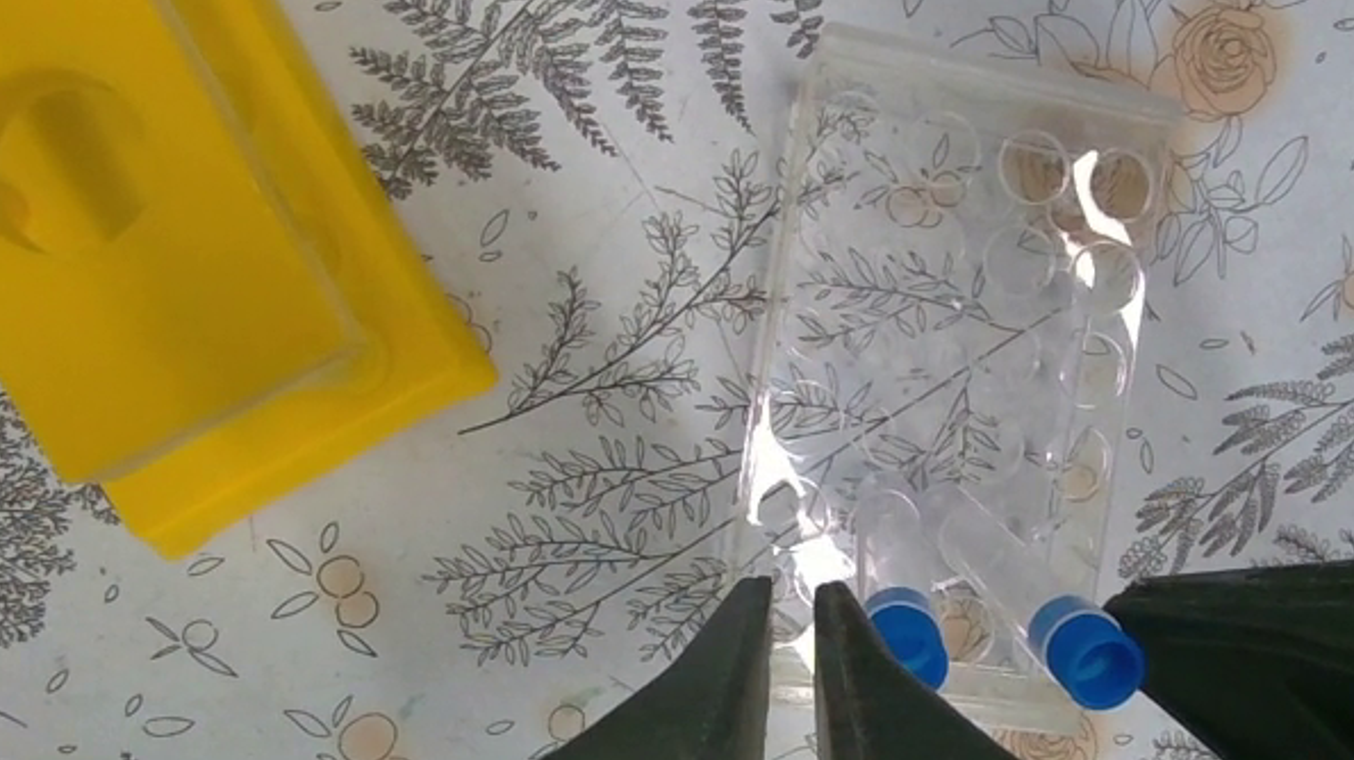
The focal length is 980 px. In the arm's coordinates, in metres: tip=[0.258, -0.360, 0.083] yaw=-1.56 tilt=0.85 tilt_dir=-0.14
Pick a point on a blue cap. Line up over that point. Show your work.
Blue cap: at (1095, 658)
Going straight down, the gripper lands at: (739, 542)
Offset right in the picture ≈ 0.043 m
Offset up in the picture ≈ -0.007 m
Picture right, in the arm's axes = (cos(yaw), sin(yaw)) = (cos(-1.56), sin(-1.56)) = (0.011, -1.000)
Picture up, in the arm's axes = (-sin(yaw), cos(yaw)) = (1.000, 0.011)
Move = offset right × picture right + offset up × picture up = 0.043 × (0.011, -1.000) + (-0.007) × (1.000, 0.011) = (-0.007, -0.043) m
Target = tip + move = (0.258, -0.360) + (-0.007, -0.043) = (0.251, -0.403) m
Distance to move = √((-0.007)² + (-0.043)²) = 0.044 m
Lined up already (within 0.02 m)? 0.044 ≥ 0.02, so no
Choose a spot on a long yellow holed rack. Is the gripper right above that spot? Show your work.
Long yellow holed rack: at (103, 151)
Going straight down, the gripper lands at: (739, 542)
Offset right in the picture ≈ -0.125 m
Offset up in the picture ≈ 0.078 m
Picture right, in the arm's axes = (cos(yaw), sin(yaw)) = (cos(-1.56), sin(-1.56)) = (0.011, -1.000)
Picture up, in the arm's axes = (-sin(yaw), cos(yaw)) = (1.000, 0.011)
Move = offset right × picture right + offset up × picture up = -0.125 × (0.011, -1.000) + 0.078 × (1.000, 0.011) = (0.077, 0.126) m
Target = tip + move = (0.258, -0.360) + (0.077, 0.126) = (0.335, -0.234) m
Distance to move = √(0.077² + 0.126²) = 0.148 m
Lined up (within 0.02 m)? 0.148 ≥ 0.02, so no
